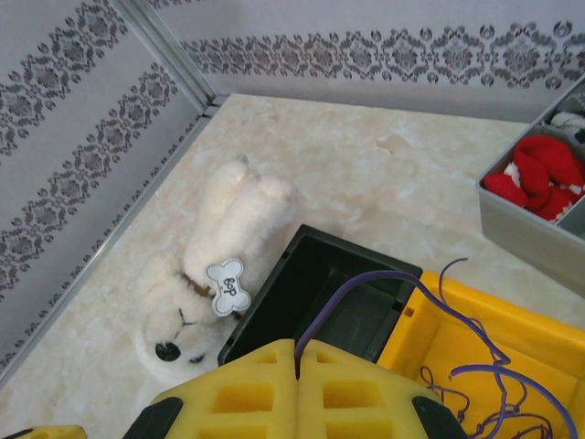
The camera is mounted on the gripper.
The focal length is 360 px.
depth separation the yellow bin at (447,344) to point (335,133) (metres) = 0.201
direct distance the yellow bin at (447,344)–the gray tray at (530,224) (metres) = 0.116
viewer distance to the gray tray at (530,224) (metres) = 0.260
point (449,284)-to-point (433,29) depth gap (metres) = 0.112
